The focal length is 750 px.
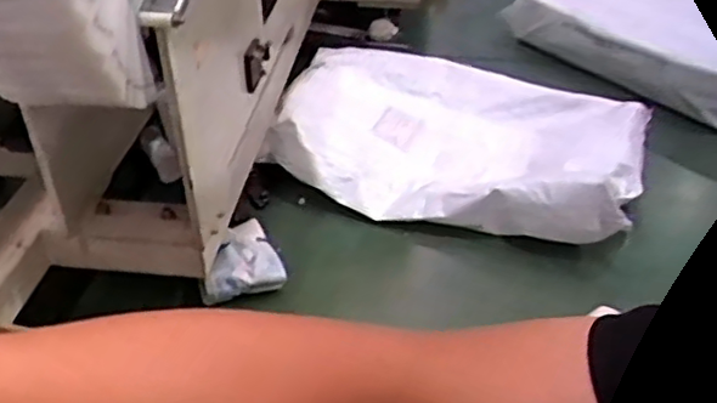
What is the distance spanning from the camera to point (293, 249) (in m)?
1.416

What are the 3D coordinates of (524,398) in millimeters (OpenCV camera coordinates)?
(73, 87, 327)

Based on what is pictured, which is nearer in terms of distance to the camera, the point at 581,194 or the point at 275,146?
the point at 581,194

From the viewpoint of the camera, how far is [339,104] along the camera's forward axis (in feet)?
5.563

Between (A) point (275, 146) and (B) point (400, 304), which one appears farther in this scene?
(A) point (275, 146)

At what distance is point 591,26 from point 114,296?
144.0 centimetres

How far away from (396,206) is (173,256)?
1.730 ft

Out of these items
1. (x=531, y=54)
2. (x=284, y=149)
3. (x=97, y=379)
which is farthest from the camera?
(x=531, y=54)

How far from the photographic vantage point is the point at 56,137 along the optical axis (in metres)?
1.021

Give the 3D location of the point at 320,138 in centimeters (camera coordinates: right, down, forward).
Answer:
(-8.2, -13.5, 160.4)

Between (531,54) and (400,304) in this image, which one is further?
(531,54)

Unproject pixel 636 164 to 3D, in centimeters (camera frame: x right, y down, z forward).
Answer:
(58.2, -7.8, 156.3)

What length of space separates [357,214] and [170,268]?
0.506 metres

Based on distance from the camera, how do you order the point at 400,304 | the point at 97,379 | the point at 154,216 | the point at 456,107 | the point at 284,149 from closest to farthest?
the point at 97,379 < the point at 154,216 < the point at 400,304 < the point at 284,149 < the point at 456,107

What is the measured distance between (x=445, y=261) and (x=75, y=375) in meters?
1.181

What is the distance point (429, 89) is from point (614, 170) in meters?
0.488

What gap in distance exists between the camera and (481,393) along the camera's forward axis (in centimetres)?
32.8

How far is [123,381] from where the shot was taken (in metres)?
0.277

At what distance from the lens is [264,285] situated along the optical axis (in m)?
1.304

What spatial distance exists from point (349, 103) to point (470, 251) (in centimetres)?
48.2

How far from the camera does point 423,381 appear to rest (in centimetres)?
33.0

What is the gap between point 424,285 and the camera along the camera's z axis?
4.461 ft

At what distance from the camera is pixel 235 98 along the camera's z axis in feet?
4.219
